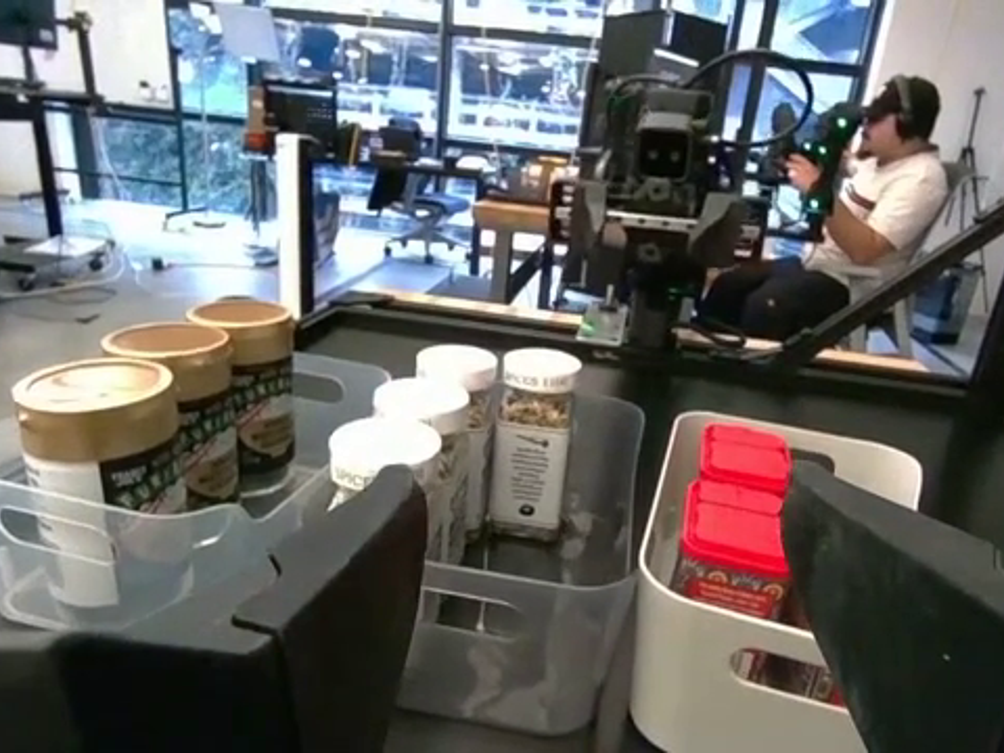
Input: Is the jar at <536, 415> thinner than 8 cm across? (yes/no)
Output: yes
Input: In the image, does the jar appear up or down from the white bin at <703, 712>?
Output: up
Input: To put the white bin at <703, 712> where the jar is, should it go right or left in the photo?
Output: left
